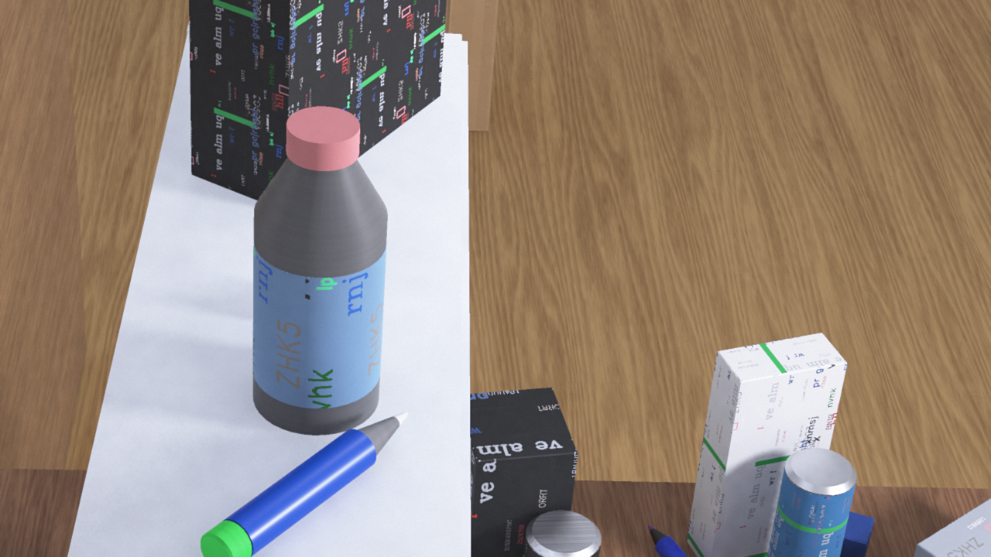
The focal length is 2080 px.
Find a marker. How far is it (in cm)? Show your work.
Pixel: (299, 491)
Endpoints: (294, 468), (320, 504)
Apparent size = √((320 - 294)² + (504 - 468)²) = 44 px
Actual size ≈ 1.8 cm
Distance = focal length × actual size / apparent size = 2080 × 1.8 / 44 = 85.1 cm
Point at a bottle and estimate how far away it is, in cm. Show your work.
Pixel: (319, 281)
Endpoints: (314, 435), (323, 107)
Apparent size = √((323 - 314)² + (435 - 107)²) = 328 px
Actual size ≈ 14.7 cm
Distance = focal length × actual size / apparent size = 2080 × 14.7 / 328 = 93.2 cm
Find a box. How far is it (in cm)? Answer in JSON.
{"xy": [759, 438], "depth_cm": 155.9}
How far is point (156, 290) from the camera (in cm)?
98.8
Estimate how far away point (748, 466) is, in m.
1.57
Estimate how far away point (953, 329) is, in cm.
325.1
